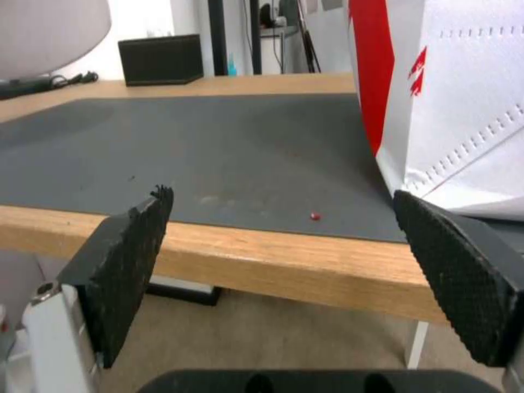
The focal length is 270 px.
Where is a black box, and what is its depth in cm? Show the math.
Position in the image: (164, 60)
Edge pixels: (122, 64), (201, 58)
Size in pixels = sqrt((201 - 122)**2 + (64 - 58)**2) = 79 px
Actual size ~ 23.0 cm
Distance from the camera = focal length * actual size / size in pixels = 270 * 23.0 / 79 = 78.6 cm
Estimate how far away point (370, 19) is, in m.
0.228
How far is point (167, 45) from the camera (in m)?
0.732
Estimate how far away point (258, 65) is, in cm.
151.5
